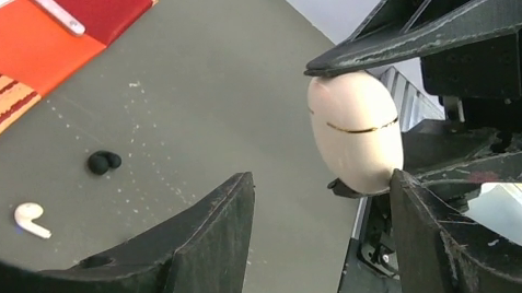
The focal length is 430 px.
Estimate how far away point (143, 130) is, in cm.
42.7
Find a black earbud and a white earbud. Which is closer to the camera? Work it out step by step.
Black earbud: at (104, 160), depth ≈ 37.5 cm
White earbud: at (29, 211), depth ≈ 32.1 cm
Comparison: 32.1 < 37.5
Closer: white earbud
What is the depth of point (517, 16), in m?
0.152
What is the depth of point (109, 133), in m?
0.402
